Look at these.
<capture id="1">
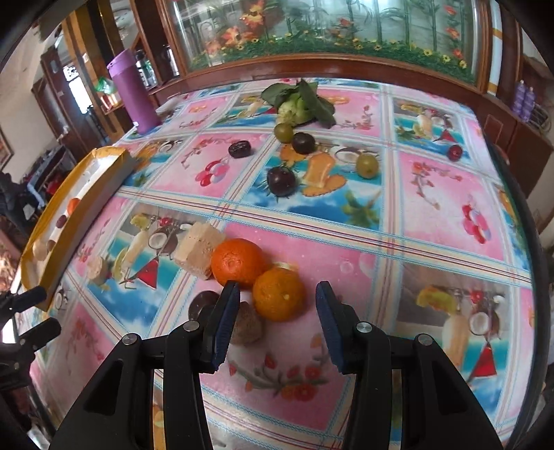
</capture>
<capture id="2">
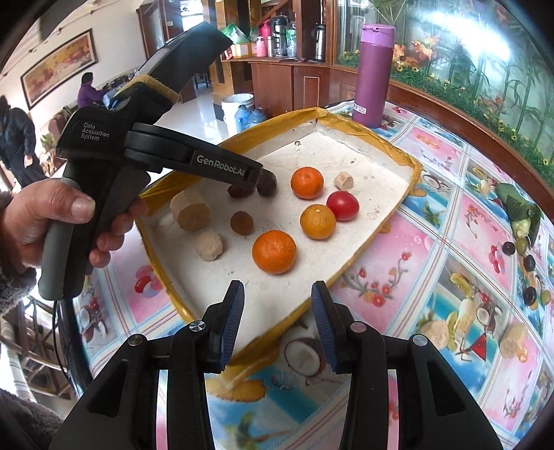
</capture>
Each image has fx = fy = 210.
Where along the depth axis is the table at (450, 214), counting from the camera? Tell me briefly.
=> Somewhere near 8.4 in.
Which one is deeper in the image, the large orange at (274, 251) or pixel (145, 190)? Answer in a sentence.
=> It's pixel (145, 190).
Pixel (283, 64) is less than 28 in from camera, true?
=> no
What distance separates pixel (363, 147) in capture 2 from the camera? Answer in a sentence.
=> It's roughly 10.6 in from the lens.
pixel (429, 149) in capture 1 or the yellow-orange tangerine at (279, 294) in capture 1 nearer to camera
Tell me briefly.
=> Going with the yellow-orange tangerine at (279, 294) in capture 1.
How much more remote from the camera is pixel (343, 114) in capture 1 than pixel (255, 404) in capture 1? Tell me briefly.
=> 6.9 in farther.
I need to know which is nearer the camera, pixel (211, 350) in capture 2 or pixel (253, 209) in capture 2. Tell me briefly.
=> Pixel (211, 350) in capture 2, by the look of it.
